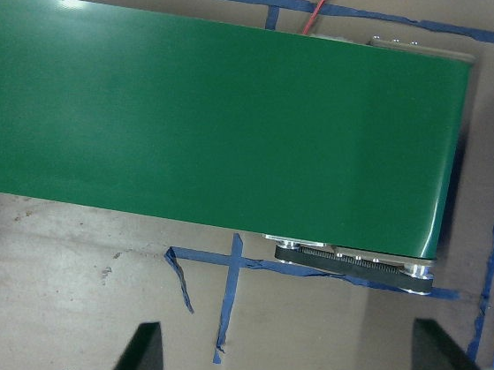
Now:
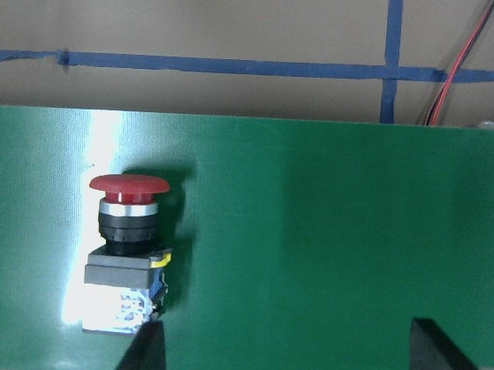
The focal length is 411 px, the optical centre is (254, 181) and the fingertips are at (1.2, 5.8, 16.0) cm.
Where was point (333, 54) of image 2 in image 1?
out of view
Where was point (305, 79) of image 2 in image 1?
out of view
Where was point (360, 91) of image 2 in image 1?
[250, 13]
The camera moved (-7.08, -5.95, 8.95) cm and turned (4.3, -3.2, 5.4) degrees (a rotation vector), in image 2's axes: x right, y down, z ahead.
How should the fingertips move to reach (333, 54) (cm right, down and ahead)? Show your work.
In image 1: out of view, so can't triangulate
Depth ≈ 29.0 cm
Right of the camera = (x - centre x) * depth / focal length = (333 - 254) * 29.0 / 411 = 5.6 cm
Down from the camera = (y - centre y) * depth / focal length = (54 - 181) * 29.0 / 411 = -9.0 cm
Offset = (right, down, depth) - fingertips = (5.6, -9.0, 29.0) - (1.2, 5.8, 16.0) = (4.4, -14.8, 13.0) cm
Between the fingers? no
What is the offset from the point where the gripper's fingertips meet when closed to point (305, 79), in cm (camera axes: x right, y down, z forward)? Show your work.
In image 1: out of view, so can't triangulate
Depth ≈ 29.2 cm
Right of the camera = (x - centre x) * depth / focal length = (305 - 254) * 29.2 / 411 = 3.6 cm
Down from the camera = (y - centre y) * depth / focal length = (79 - 181) * 29.2 / 411 = -7.2 cm
Offset = (right, down, depth) - fingertips = (3.6, -7.2, 29.2) - (1.2, 5.8, 16.0) = (2.4, -13.0, 13.2) cm
Between the fingers? no
